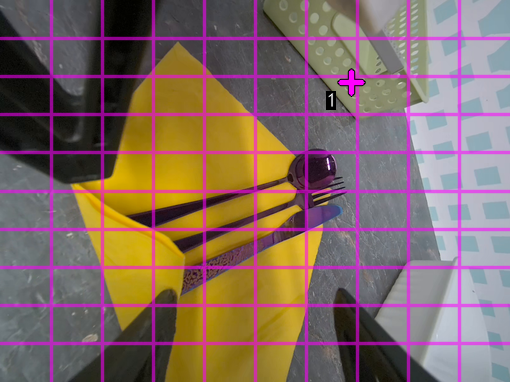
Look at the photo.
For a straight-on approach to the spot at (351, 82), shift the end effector 12.3 cm to the right and 7.2 cm up.
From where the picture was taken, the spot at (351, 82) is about 26.2 cm away.
